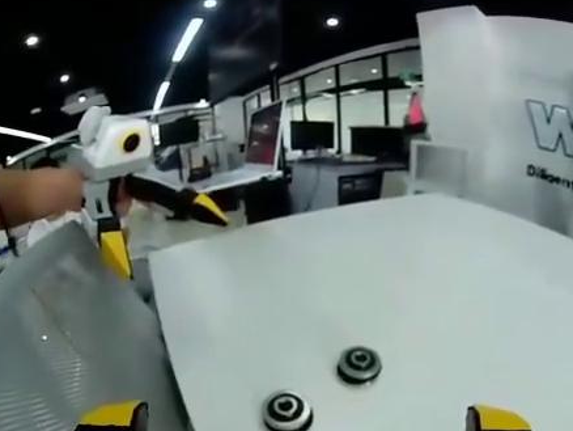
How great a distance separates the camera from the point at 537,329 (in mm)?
249

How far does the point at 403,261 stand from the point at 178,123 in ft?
11.900

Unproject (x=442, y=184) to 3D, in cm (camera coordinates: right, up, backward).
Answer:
(105.3, 25.9, -167.8)

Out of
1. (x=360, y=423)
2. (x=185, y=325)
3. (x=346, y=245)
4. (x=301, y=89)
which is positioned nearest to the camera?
(x=360, y=423)

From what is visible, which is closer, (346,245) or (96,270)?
(96,270)

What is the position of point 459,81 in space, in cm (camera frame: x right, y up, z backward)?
(145.7, 127.3, -189.3)

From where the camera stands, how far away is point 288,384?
0.231 m

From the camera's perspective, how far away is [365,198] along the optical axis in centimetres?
235.5

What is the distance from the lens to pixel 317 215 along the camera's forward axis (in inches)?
31.16

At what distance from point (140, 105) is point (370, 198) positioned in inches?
170.29

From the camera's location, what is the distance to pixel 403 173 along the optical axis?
218.5 centimetres

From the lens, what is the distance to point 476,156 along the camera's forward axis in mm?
1954

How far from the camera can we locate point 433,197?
1043 millimetres

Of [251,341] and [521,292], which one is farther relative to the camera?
[521,292]

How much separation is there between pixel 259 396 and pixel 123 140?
29.1 centimetres

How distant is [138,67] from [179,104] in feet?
5.029

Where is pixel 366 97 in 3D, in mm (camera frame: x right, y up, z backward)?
(1085, 1716, -3572)

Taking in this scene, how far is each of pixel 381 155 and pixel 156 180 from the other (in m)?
2.976

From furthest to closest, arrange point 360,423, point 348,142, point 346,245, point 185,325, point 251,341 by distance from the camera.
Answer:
point 348,142 → point 346,245 → point 185,325 → point 251,341 → point 360,423

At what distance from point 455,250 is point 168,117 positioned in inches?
209.26

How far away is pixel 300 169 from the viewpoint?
2.525m

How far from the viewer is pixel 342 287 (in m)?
0.404

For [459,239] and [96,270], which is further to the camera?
[459,239]
